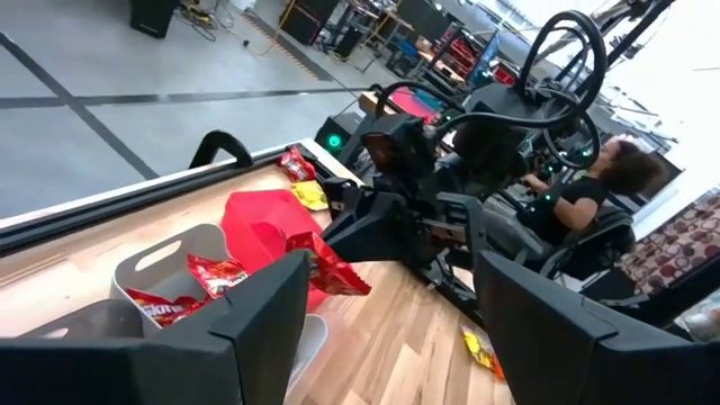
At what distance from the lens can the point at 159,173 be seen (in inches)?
70.84

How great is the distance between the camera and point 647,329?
0.209 ft

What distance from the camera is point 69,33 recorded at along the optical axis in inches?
89.00

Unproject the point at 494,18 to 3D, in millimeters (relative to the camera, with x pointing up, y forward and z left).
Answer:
(2361, 4568, -1668)

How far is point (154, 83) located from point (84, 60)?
14.72 inches

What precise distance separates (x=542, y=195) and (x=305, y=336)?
70.22 inches

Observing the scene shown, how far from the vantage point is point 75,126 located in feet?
5.639

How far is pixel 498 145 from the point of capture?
1.062ft

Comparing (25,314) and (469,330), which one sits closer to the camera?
(25,314)

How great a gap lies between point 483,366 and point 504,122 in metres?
0.523

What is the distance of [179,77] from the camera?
8.657 ft

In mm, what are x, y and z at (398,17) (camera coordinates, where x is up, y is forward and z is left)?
(2551, 4919, -495)

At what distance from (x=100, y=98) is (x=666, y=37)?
17.056ft

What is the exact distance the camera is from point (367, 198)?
0.324m

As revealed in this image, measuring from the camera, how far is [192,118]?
7.667 ft

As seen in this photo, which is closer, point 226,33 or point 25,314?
point 25,314

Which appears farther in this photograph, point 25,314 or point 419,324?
point 419,324
